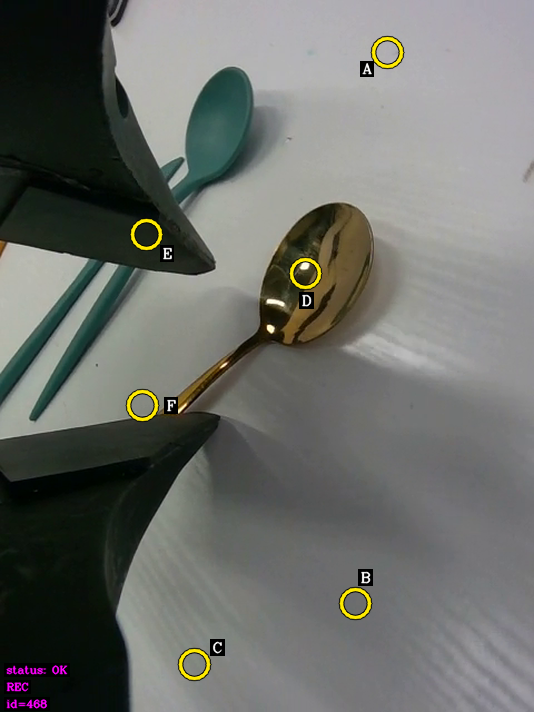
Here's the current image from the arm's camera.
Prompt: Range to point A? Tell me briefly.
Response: The depth is 16.1 centimeters.

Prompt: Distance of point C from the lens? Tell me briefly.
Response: About 12.2 centimeters from the camera.

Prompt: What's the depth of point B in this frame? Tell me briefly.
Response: Around 10.6 centimeters.

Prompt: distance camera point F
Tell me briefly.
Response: It's roughly 16.7 centimeters from the lens.

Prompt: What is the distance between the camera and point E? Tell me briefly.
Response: It's about 9.7 centimeters away.

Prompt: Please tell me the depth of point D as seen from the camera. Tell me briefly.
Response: Estimated at 12.9 centimeters.

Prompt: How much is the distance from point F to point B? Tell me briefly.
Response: ~10.1 centimeters

